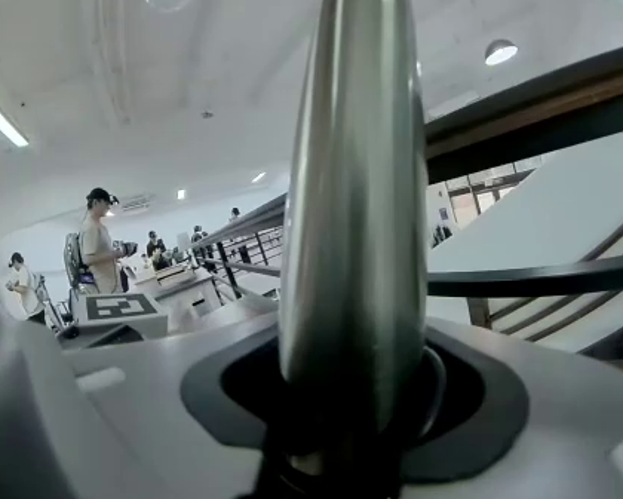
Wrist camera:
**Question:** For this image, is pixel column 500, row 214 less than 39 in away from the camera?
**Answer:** no

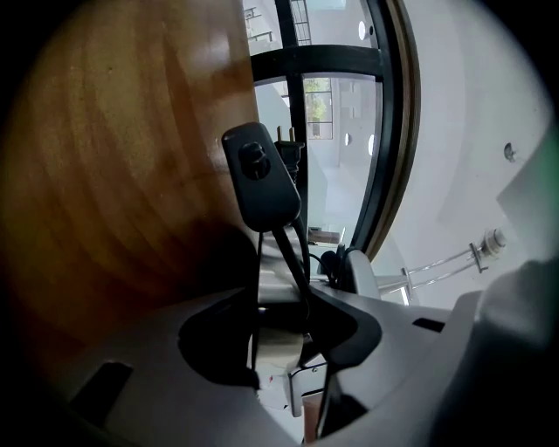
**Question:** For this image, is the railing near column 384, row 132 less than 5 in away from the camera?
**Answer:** no

